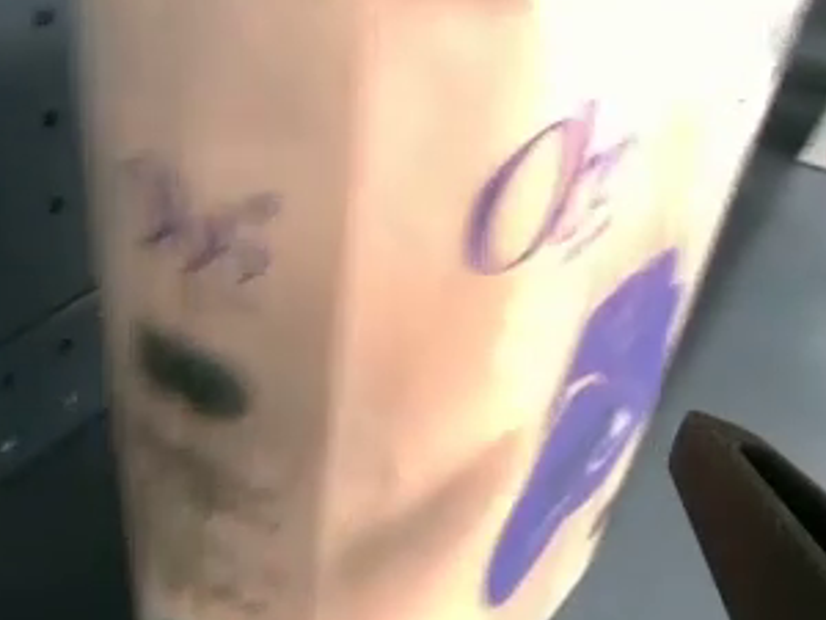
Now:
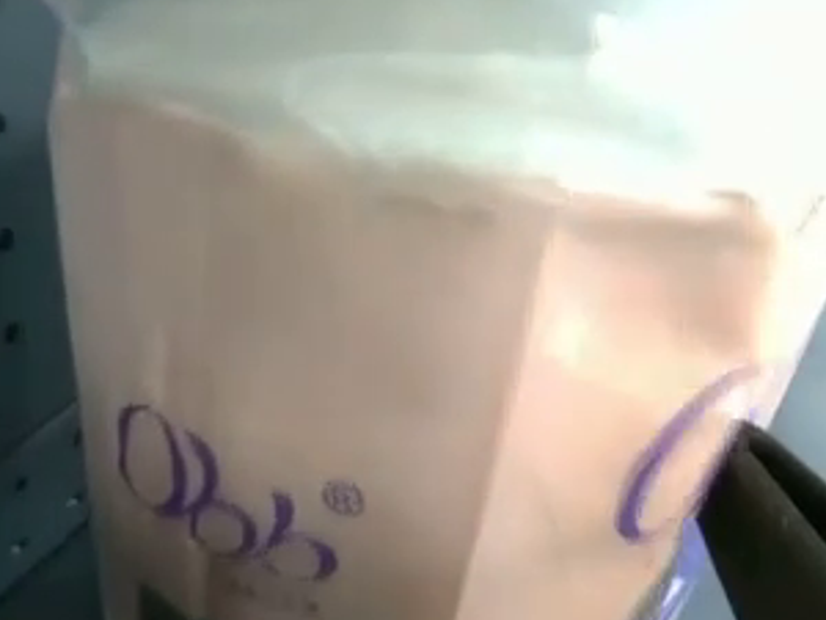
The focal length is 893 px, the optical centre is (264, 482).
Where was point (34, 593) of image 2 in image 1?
[75, 448]
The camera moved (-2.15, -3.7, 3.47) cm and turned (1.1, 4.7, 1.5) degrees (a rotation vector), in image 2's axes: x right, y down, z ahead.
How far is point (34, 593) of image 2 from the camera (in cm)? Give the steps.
Match in image 1: (75, 448)
Lens distortion: small
Corrected for the turn = (75, 448) rotated by (-1.1, -4.7, -1.5) degrees = (-4, 471)
Parallax in y = 471 - 593 = -122 px
Pixels from centre = 471 - 482 = -11 px
Depth = (focal length * move down - pixels from centre * move ahead) / parallax = (893 * (-3.7) - (-11) * 3.47) / (-122) = (-3304.1 - (-38.17)) / (-122) = -3265.93 / (-122) = 26.8 cm
